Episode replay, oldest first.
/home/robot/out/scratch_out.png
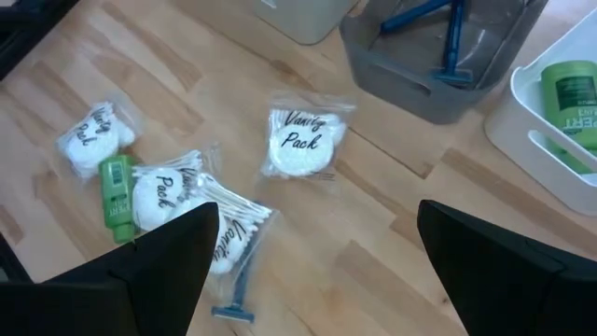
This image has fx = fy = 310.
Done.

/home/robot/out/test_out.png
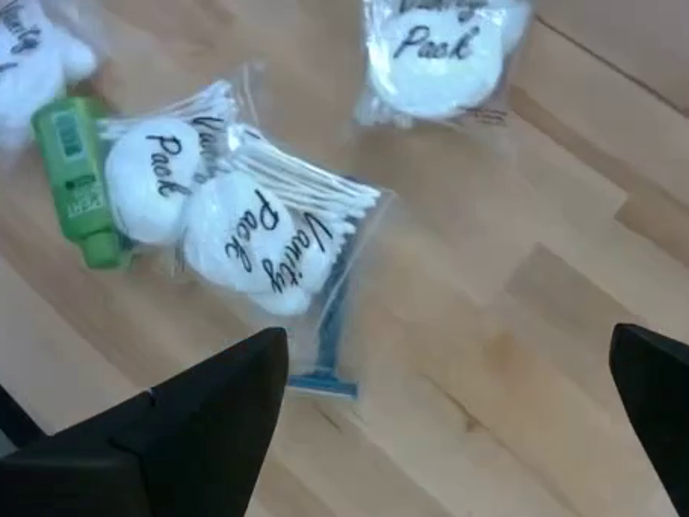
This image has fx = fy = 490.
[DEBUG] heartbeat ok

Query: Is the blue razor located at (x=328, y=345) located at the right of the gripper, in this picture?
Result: no
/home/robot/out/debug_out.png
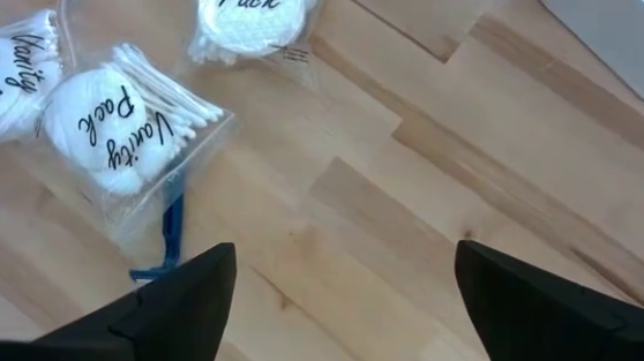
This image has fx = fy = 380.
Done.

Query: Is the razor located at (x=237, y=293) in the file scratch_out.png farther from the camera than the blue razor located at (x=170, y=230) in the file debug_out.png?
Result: yes
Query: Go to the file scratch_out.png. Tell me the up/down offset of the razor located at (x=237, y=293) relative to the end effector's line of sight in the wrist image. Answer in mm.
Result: 166 millimeters down
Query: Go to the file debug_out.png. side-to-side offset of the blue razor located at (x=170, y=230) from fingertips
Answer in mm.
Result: 106 millimeters left
